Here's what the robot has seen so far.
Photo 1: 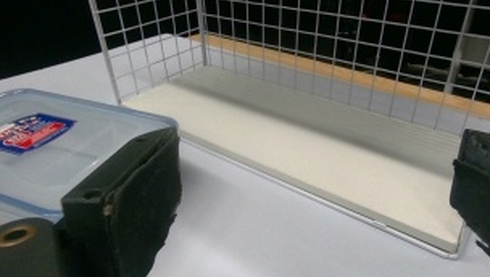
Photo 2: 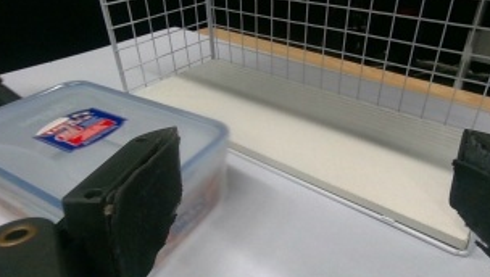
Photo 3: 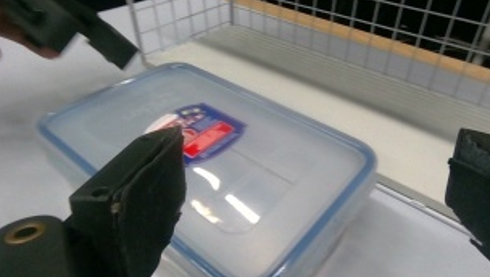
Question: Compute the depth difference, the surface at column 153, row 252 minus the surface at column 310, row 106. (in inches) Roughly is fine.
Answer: -10 in

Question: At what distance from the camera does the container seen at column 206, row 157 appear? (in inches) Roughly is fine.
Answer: 8 in

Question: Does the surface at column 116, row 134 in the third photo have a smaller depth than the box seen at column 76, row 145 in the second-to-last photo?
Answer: yes

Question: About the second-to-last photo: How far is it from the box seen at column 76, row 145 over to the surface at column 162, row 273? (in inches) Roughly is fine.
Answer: 4 in

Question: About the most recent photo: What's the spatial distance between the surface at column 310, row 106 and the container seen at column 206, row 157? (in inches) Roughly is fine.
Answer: 7 in

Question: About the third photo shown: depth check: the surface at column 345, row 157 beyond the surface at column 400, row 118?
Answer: no

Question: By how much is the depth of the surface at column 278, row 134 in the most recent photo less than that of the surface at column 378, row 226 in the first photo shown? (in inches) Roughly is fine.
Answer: 2 in

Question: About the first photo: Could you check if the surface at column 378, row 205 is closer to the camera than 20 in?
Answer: yes

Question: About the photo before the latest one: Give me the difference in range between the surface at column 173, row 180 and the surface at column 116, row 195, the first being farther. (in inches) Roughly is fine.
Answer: 1 in

